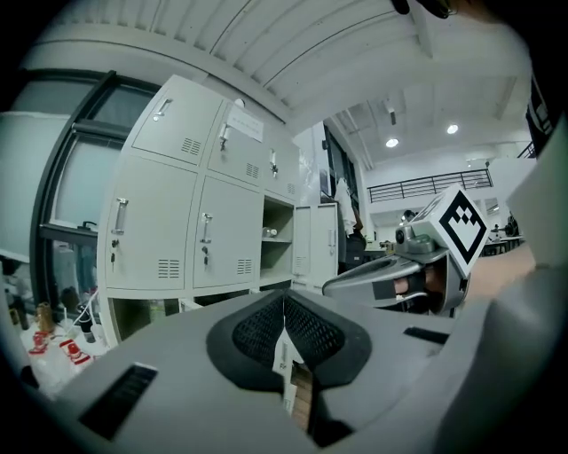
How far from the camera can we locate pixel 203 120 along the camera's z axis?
0.446 m

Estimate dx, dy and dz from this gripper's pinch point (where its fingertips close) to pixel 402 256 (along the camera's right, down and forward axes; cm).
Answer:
(13.5, -1.6, 2.0)

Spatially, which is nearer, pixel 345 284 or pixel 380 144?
pixel 345 284

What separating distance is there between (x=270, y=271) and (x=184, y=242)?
58.4cm

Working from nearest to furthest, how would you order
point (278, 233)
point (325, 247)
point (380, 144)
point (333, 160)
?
point (325, 247), point (278, 233), point (333, 160), point (380, 144)

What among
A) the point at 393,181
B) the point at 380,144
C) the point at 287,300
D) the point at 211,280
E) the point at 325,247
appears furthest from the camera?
the point at 393,181

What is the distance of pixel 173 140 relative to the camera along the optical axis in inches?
14.38

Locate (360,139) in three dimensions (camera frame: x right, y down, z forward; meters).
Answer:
(2.990, -3.361, 4.317)

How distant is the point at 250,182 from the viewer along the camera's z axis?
61.6 centimetres

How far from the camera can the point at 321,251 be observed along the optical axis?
75.6 centimetres

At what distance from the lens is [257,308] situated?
0.254 feet

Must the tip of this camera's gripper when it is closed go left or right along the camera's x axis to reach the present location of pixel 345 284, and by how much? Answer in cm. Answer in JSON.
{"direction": "right", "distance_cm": 5.5}

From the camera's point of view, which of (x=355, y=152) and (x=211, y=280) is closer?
(x=211, y=280)

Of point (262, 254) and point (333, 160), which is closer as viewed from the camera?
point (262, 254)

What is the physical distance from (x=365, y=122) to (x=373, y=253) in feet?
15.631

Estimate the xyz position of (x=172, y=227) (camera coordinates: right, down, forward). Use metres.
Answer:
(-0.367, 0.006, 0.370)

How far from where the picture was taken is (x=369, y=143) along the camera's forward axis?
15.130ft

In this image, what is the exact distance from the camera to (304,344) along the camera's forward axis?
7.6 cm

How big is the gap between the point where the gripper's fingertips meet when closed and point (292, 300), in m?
0.017

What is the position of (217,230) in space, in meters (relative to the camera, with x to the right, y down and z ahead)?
(-0.255, 0.021, 0.488)

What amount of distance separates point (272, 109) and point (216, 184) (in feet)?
5.167

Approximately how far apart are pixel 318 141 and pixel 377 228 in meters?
5.453

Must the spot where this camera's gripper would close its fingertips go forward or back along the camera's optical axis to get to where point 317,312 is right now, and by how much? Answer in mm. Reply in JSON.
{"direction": "back", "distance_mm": 39}

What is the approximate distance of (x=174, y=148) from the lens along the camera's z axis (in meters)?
0.371

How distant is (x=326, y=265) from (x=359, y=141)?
5819mm

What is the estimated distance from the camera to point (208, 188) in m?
0.468

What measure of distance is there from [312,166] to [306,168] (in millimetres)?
132
